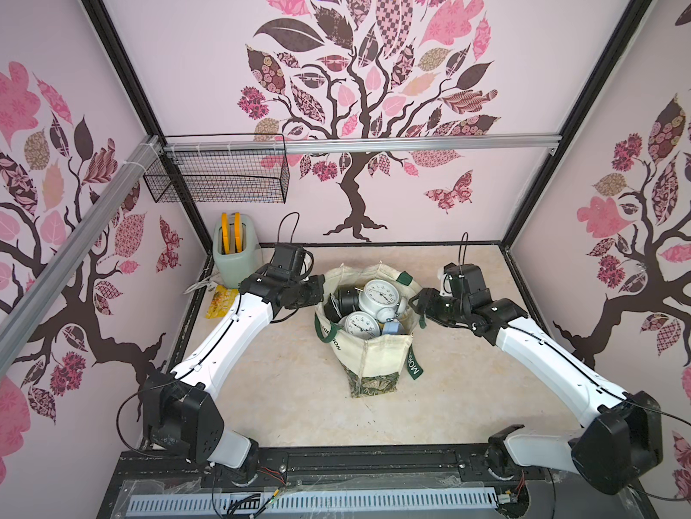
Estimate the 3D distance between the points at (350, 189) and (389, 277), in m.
0.393
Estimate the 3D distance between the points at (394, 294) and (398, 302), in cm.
3.7
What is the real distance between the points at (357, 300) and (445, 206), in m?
0.561
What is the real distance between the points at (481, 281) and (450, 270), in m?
0.067
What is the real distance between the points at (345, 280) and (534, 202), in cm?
73.7
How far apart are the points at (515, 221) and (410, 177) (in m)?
0.452
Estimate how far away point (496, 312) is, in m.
0.576
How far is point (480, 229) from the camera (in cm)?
124.5
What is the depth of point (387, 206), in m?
1.174
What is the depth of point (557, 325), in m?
1.011
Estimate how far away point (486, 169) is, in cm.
106.7
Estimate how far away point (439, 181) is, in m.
1.086
